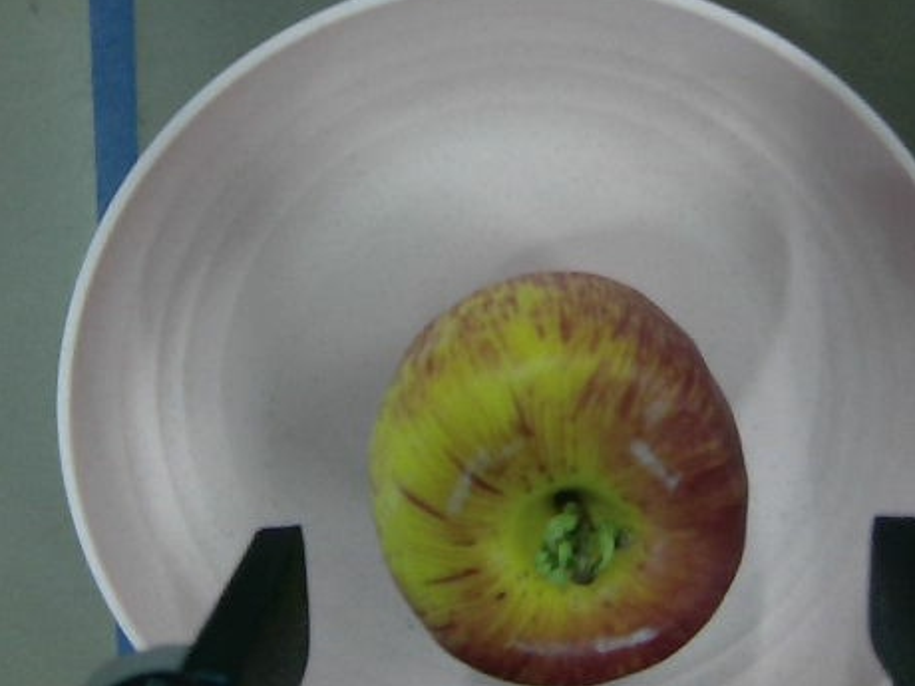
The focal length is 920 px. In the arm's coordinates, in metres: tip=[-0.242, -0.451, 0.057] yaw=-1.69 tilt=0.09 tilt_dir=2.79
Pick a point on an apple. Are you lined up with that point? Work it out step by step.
Apple: at (557, 470)
Going straight down, the gripper lands at: (579, 544)
Error right in the image ≈ -0.004 m
Error up in the image ≈ 0.018 m
Image right, in the arm's axes = (cos(yaw), sin(yaw)) = (cos(-1.69), sin(-1.69)) = (-0.119, -0.993)
Image up, in the arm's axes = (-sin(yaw), cos(yaw)) = (0.993, -0.119)
Move = error right × image right + error up × image up = -0.004 × (-0.119, -0.993) + 0.018 × (0.993, -0.119) = (0.018, 0.002) m
Target = tip + move = (-0.242, -0.451) + (0.018, 0.002) = (-0.224, -0.449) m
Distance to move = √(0.018² + 0.002²) = 0.018 m
Lined up (within 0.02 m)? 0.018 < 0.02, so yes
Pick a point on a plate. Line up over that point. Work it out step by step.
Plate: at (456, 132)
Going straight down, the gripper lands at: (579, 544)
Error right in the image ≈ -0.025 m
Error up in the image ≈ 0.065 m
Image right, in the arm's axes = (cos(yaw), sin(yaw)) = (cos(-1.69), sin(-1.69)) = (-0.119, -0.993)
Image up, in the arm's axes = (-sin(yaw), cos(yaw)) = (0.993, -0.119)
Move = error right × image right + error up × image up = -0.025 × (-0.119, -0.993) + 0.065 × (0.993, -0.119) = (0.068, 0.017) m
Target = tip + move = (-0.242, -0.451) + (0.068, 0.017) = (-0.174, -0.434) m
Distance to move = √(0.068² + 0.017²) = 0.070 m
Lined up before the move (within 0.02 m)? 0.070 ≥ 0.02, so no
